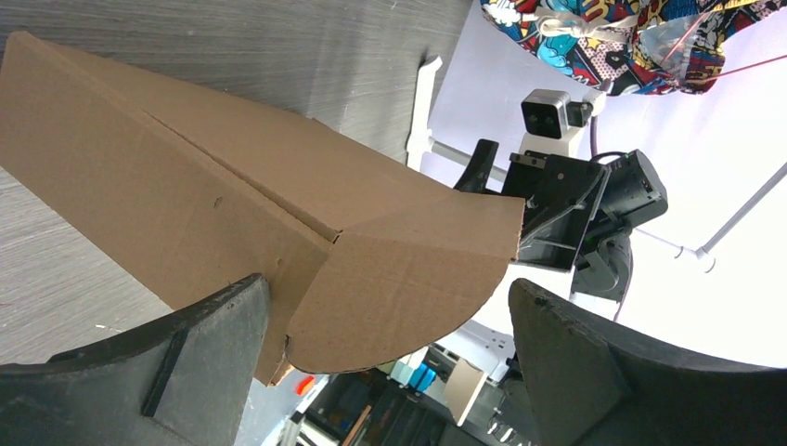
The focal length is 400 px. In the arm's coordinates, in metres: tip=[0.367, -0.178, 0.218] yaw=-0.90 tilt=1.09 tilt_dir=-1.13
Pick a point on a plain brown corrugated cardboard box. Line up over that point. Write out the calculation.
Plain brown corrugated cardboard box: at (209, 185)
Where the gripper would land: (27, 91)
Offset right in the image ≈ -0.008 m, after correcting for the viewing angle (in raw pixels, the point is right of the landing spot)
Offset up in the image ≈ 0.018 m, after correcting for the viewing angle (in raw pixels, the point is below the landing spot)
Image right, in the arm's axes = (cos(yaw), sin(yaw)) = (cos(-0.90), sin(-0.90)) = (0.622, -0.783)
Image up, in the arm's axes = (-sin(yaw), cos(yaw)) = (0.783, 0.622)
Move = offset right × image right + offset up × image up = -0.008 × (0.622, -0.783) + 0.018 × (0.783, 0.622) = (0.009, 0.017) m
New position = tip + move = (0.367, -0.178) + (0.009, 0.017) = (0.376, -0.161) m
Distance to move = √(0.009² + 0.017²) = 0.019 m
Lined up before moving (within 0.02 m)? 0.019 < 0.02, so yes
